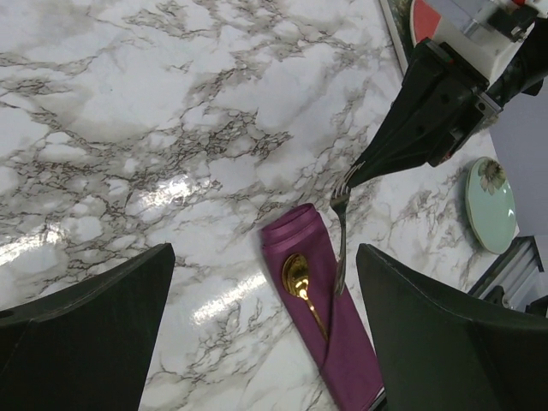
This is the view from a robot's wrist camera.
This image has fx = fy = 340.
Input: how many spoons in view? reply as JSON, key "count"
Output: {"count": 1}
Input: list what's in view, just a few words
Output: fork, spoon, purple fabric-like item, plate, marbled surface, robot grippers
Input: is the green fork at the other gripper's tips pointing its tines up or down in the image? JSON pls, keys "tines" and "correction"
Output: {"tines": "up", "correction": "the fork is silver, not green"}
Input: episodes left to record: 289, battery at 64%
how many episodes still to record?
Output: There are 289 episodes left to record.
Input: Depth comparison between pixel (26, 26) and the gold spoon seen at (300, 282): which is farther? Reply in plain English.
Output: Of pixel (26, 26) and the gold spoon seen at (300, 282), the more distant from the viewpoint is the gold spoon seen at (300, 282).
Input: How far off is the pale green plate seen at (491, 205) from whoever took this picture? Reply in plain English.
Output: In camera coordinates, the pale green plate seen at (491, 205) has a depth of 69.3 centimetres.
